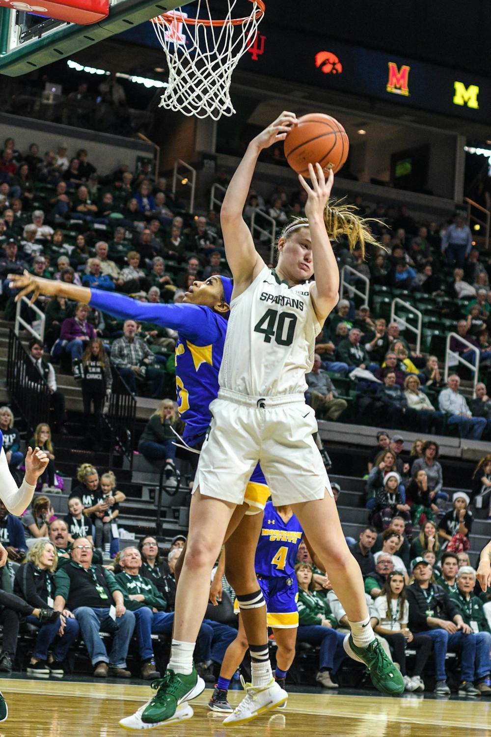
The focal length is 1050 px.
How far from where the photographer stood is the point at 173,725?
203 inches

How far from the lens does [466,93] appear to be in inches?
776

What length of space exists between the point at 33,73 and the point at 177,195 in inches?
162

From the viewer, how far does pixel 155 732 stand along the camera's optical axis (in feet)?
15.6

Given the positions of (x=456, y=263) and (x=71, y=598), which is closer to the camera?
(x=71, y=598)

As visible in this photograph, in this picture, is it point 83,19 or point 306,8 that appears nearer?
point 83,19

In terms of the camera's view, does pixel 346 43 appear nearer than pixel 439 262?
Yes

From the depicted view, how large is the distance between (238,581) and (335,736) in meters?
1.01

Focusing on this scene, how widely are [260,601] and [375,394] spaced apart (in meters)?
10.8

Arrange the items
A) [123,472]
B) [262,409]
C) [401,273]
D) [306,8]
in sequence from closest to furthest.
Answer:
[262,409] < [123,472] < [306,8] < [401,273]

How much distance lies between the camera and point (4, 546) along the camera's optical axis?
33.4 feet

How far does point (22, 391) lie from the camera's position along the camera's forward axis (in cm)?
1400

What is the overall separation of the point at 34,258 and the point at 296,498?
11881mm

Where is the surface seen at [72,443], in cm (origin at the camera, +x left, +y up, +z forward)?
(230, -100, 1400)

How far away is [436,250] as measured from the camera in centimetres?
2394

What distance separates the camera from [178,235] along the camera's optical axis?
63.7 ft

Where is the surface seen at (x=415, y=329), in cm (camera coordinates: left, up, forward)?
(-311, 71, 1920)

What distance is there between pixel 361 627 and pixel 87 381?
9.42m

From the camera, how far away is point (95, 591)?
32.9 feet

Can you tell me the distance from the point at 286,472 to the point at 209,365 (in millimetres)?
1181

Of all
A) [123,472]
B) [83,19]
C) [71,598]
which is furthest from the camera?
[123,472]

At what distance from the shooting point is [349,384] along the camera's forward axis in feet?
54.4

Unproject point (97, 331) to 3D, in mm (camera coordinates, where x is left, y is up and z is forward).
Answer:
(2112, 522, 14969)
